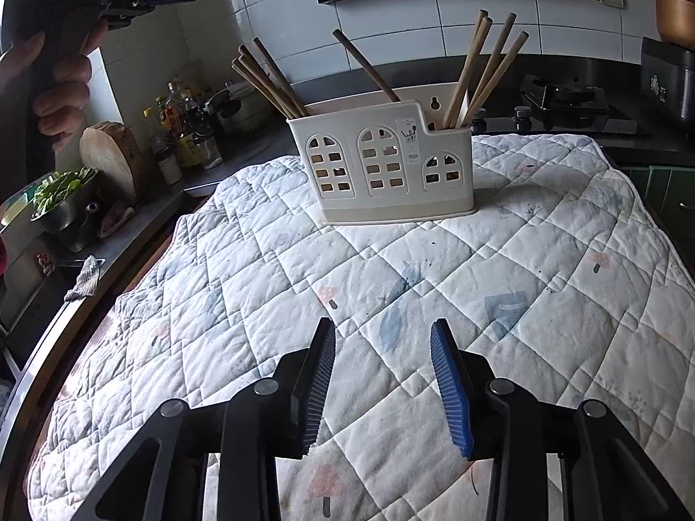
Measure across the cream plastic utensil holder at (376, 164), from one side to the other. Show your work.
Real size ≈ 15.5 cm
Edge pixels: (374, 91), (392, 222)
Size in pixels = √((392 - 374)² + (222 - 91)²) = 132 px
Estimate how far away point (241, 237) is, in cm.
42.8
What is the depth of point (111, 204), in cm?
74.7
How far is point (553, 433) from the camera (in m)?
0.063
